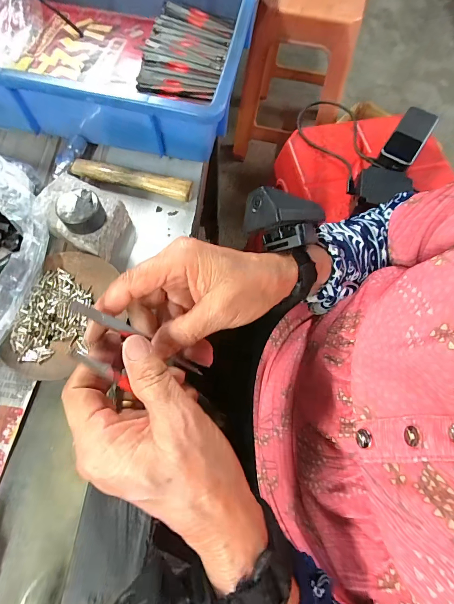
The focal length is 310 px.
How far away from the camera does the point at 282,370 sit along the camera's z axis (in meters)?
0.35

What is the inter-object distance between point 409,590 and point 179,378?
172 millimetres

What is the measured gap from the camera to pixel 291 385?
0.32m

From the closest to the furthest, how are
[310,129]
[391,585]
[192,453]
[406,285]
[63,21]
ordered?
[192,453] < [391,585] < [406,285] < [63,21] < [310,129]

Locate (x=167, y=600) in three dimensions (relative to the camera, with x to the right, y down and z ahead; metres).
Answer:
(-0.028, 0.143, 0.149)

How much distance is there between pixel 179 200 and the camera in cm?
33.8

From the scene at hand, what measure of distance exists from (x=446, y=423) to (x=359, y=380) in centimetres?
5.8

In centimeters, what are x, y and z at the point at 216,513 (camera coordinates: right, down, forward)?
(-0.5, 9.8, 14.4)

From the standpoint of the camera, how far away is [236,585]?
0.479 ft

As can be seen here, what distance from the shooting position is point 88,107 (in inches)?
12.36

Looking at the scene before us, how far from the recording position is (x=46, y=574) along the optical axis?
0.702 feet

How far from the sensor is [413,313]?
215 mm

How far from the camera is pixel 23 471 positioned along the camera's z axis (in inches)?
9.43

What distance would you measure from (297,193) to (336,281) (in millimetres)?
346

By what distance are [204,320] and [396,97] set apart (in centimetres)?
177.7

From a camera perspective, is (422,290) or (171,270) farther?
(422,290)

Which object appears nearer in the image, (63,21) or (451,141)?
(63,21)

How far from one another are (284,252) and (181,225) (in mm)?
139

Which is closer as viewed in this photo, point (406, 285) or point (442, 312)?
point (442, 312)

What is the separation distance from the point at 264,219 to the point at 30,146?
320mm

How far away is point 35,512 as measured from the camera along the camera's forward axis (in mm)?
230

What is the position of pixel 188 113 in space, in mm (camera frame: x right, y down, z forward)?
(-36, -176, 292)

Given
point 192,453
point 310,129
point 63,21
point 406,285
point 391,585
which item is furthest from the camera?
point 310,129
